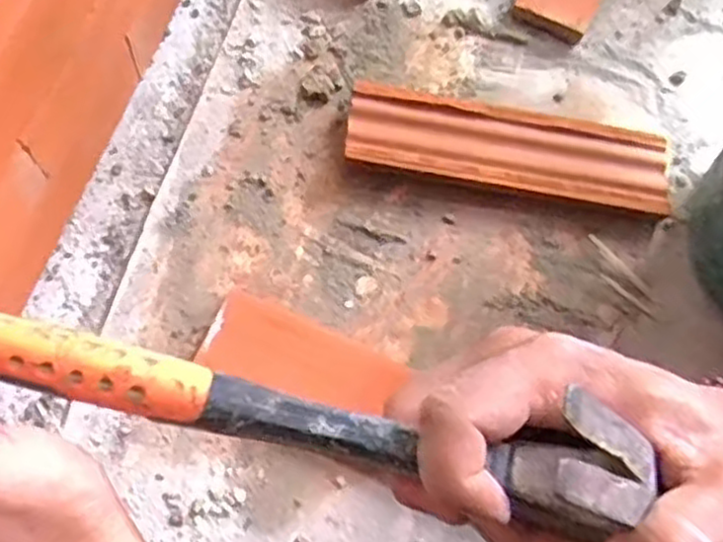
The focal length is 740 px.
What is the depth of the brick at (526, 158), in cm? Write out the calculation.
Opposite edges: (348, 120), (668, 176)
True size ≈ 23.4 cm
Size in the image = √((668 - 348)² + (176 - 120)²) = 325 px
Depth = focal length × true size / size in the image = 740 × 23.4 / 325 = 53.3 cm
